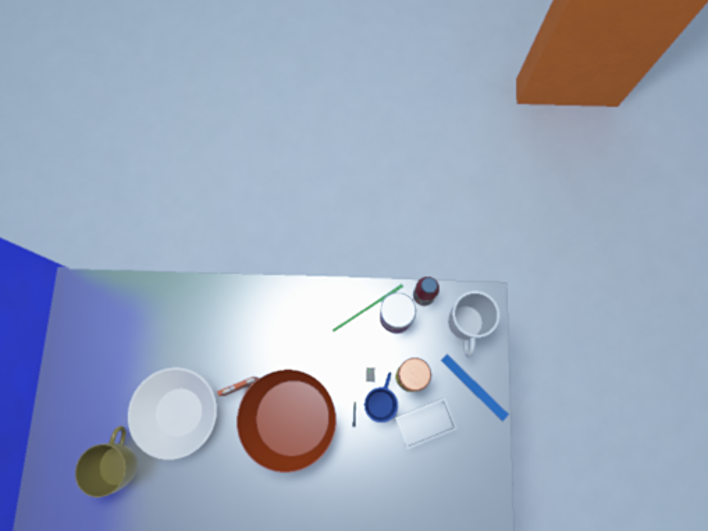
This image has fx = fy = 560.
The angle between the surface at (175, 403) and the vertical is 90°.
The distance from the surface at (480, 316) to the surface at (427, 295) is 16 cm.
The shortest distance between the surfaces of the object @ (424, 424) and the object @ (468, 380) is 5 cm.
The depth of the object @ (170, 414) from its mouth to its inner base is 4 cm.
